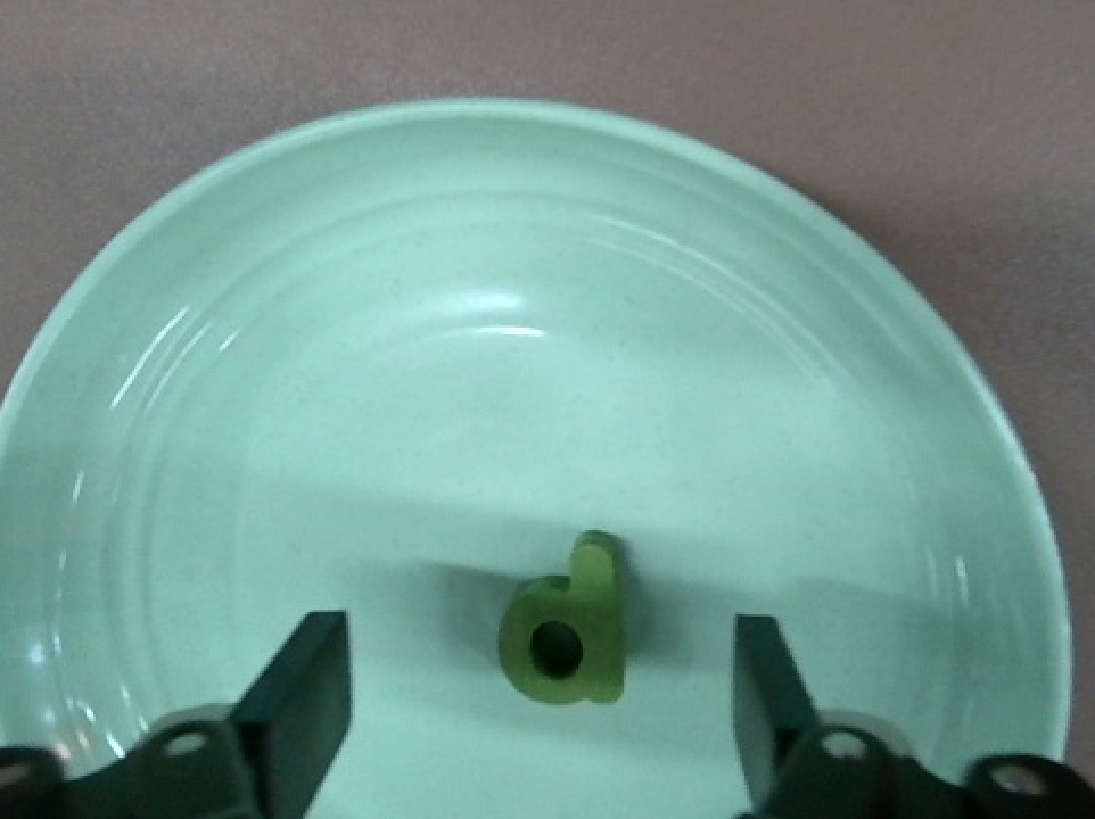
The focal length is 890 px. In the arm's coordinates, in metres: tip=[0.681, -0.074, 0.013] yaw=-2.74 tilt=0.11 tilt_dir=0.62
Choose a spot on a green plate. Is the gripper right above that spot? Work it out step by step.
Green plate: at (315, 317)
Where the gripper would land: (543, 669)
Gap right in the image: about -0.044 m
Gap up in the image: about 0.068 m
Image right, in the arm's axes = (cos(yaw), sin(yaw)) = (cos(-2.74), sin(-2.74)) = (-0.920, -0.391)
Image up, in the arm's axes = (-sin(yaw), cos(yaw)) = (0.391, -0.920)
Move = gap right * image right + gap up * image up = -0.044 * (-0.920, -0.391) + 0.068 * (0.391, -0.920) = (0.067, -0.045) m
New position = tip + move = (0.681, -0.074) + (0.067, -0.045) = (0.748, -0.119) m
Length of the move = sqrt(0.067^2 + (-0.045)^2) = 0.081 m
Lined up (within 0.02 m)? 0.081 >= 0.02, so no
